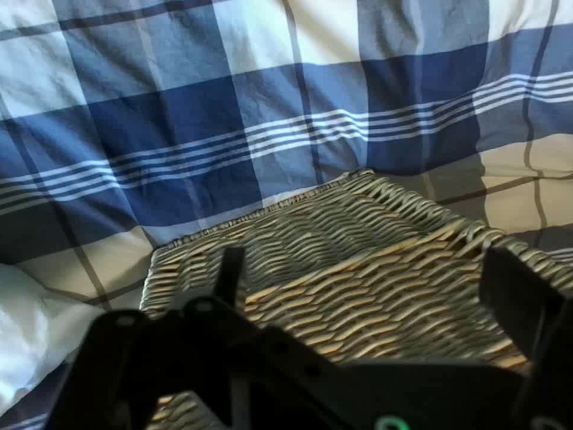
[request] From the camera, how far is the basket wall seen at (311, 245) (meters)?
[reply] 0.432 m.
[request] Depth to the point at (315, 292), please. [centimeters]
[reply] 36.0 cm.
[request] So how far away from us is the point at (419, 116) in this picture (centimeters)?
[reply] 52.3 cm.
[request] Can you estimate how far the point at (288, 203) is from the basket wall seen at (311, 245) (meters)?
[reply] 0.115 m.
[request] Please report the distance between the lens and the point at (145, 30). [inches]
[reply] 17.3 in.
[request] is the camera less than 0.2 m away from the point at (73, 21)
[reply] No.
